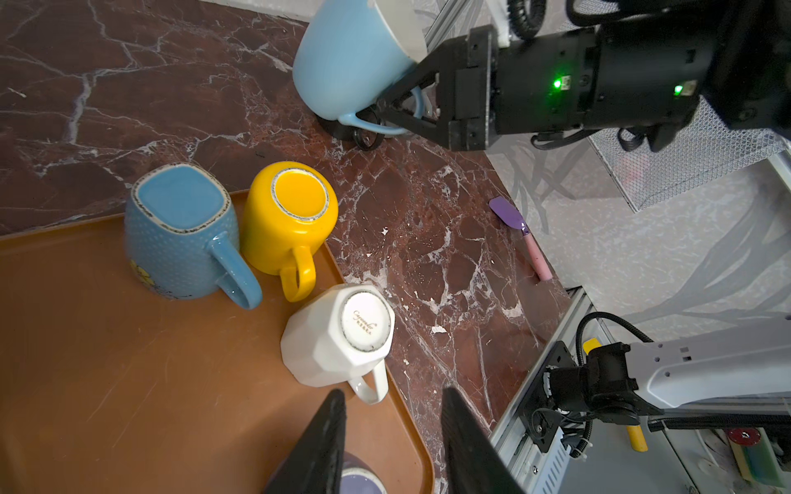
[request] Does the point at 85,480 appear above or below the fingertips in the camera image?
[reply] below
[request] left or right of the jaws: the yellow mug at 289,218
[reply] left
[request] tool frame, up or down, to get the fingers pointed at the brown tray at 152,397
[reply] down
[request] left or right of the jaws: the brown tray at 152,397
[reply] left
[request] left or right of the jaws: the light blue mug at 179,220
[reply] left
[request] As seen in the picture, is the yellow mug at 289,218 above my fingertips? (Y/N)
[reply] Y
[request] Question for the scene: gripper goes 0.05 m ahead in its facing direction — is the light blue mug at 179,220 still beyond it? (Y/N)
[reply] Y
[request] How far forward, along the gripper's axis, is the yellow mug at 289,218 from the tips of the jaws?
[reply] approximately 16.1 cm
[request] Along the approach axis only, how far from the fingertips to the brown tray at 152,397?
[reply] approximately 8.9 cm
